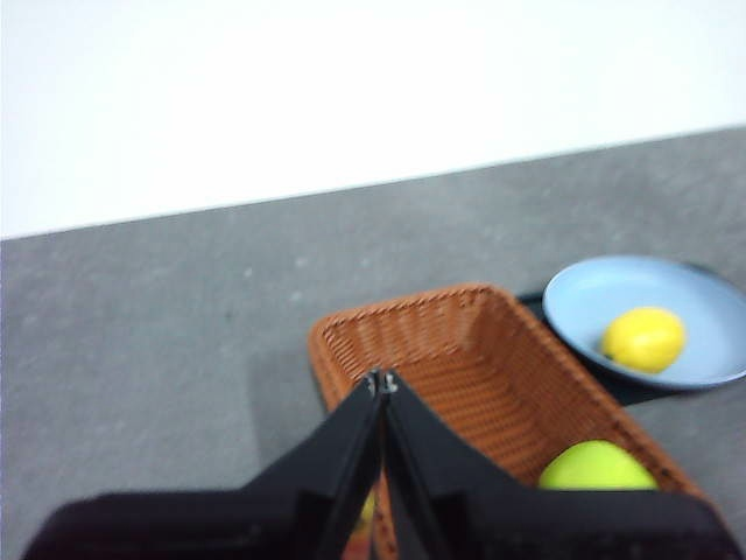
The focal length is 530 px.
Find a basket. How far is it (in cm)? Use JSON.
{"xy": [455, 350], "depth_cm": 50.6}
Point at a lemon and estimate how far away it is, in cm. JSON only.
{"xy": [642, 337], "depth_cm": 46.4}
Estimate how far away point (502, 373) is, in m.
0.475
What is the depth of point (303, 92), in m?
0.726
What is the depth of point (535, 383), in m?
0.439
